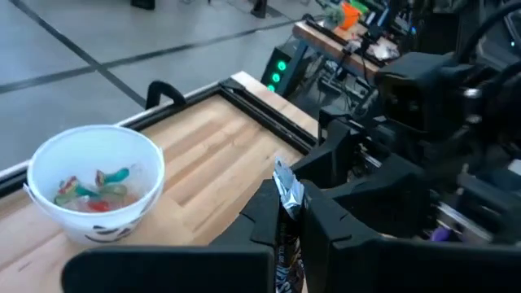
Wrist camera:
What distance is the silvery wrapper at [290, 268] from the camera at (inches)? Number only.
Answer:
3.8
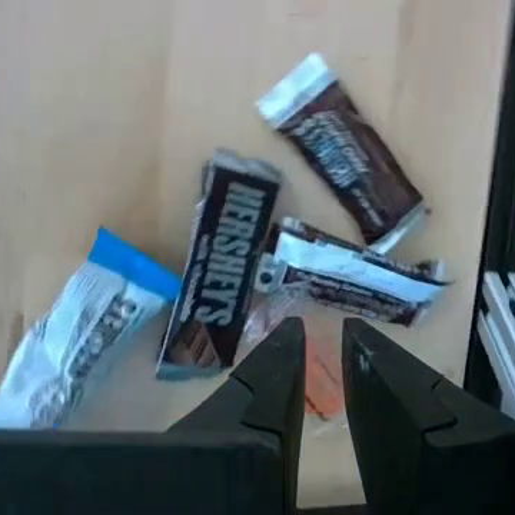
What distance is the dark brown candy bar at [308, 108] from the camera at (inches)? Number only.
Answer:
6.8
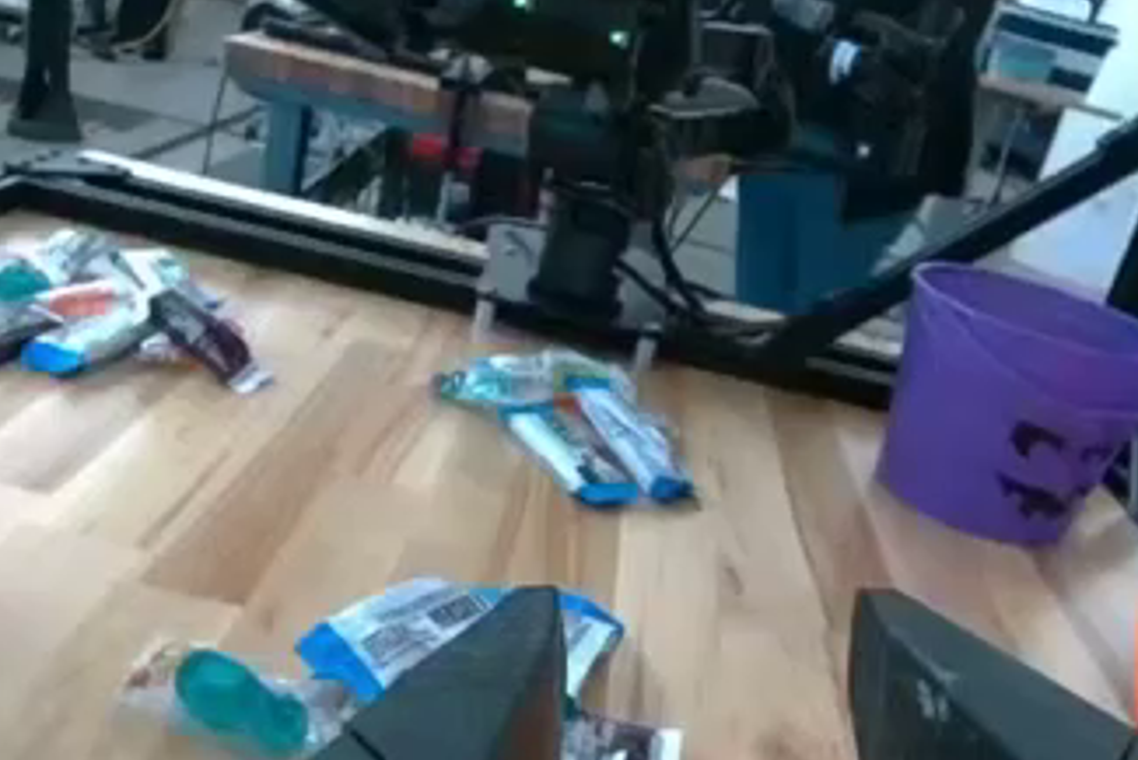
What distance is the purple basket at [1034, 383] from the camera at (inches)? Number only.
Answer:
22.7
